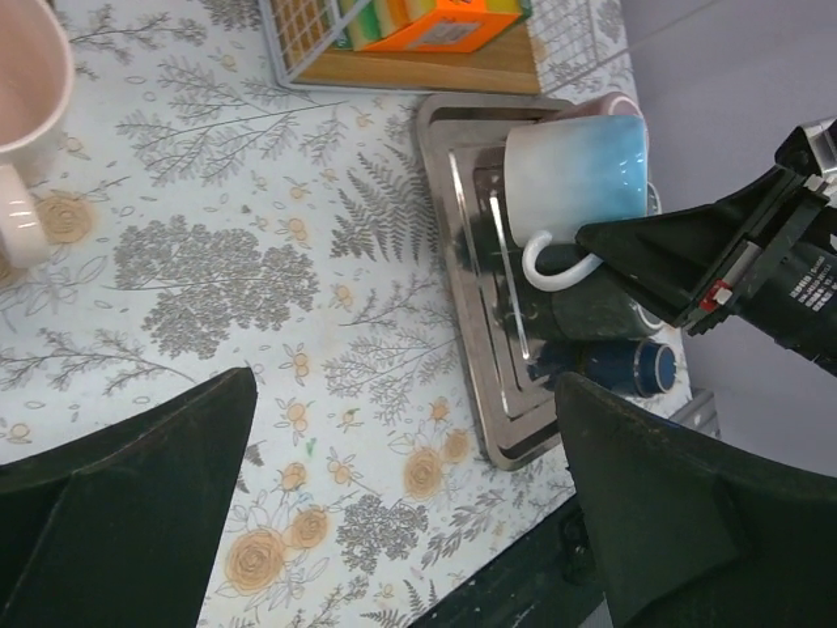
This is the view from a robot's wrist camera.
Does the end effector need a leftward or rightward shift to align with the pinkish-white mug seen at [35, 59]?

left

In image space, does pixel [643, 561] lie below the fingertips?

yes

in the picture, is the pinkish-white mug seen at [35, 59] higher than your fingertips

yes

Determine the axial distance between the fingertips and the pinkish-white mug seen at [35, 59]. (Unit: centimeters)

15.5 centimeters

